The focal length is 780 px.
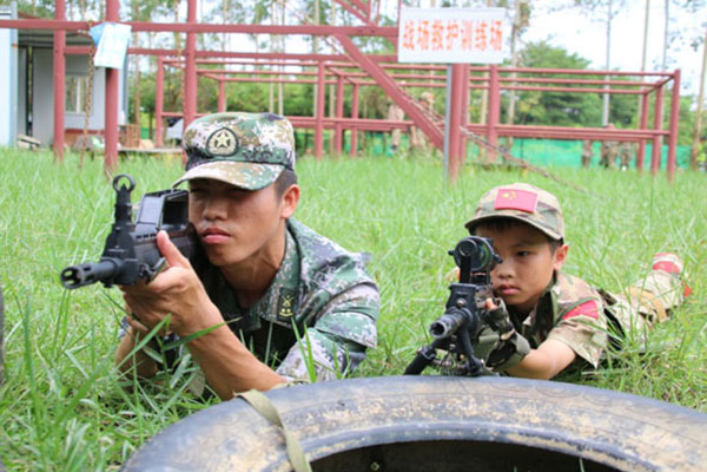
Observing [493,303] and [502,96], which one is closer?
[493,303]

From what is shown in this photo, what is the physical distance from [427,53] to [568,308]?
3147 mm

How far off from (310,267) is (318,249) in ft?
0.23

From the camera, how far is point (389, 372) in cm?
207

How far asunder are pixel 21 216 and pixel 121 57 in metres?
1.47

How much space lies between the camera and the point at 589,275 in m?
2.96

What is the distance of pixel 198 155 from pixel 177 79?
1033 inches

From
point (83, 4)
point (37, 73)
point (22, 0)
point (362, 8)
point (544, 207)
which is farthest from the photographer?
point (22, 0)

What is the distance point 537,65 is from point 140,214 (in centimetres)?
3670

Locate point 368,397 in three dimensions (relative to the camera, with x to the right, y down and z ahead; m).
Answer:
(0.03, 0.27, 1.32)

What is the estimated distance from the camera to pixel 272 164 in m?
1.82

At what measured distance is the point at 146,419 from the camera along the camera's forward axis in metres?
1.59

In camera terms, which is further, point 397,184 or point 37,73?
point 37,73

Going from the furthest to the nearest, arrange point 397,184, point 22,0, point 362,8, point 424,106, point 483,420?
point 22,0, point 424,106, point 362,8, point 397,184, point 483,420

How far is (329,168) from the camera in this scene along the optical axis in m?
6.15

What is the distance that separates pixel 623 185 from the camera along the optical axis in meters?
6.02

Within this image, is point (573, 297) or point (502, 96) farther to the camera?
point (502, 96)

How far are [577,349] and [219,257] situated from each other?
94 cm

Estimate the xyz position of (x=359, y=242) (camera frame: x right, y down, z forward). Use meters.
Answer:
(0.03, 0.03, 3.56)

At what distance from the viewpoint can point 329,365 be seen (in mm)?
1717

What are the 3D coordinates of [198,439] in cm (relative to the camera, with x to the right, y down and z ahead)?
(-22, 29, 111)

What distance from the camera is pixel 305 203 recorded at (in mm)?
4133

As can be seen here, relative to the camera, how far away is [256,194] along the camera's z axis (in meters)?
1.75
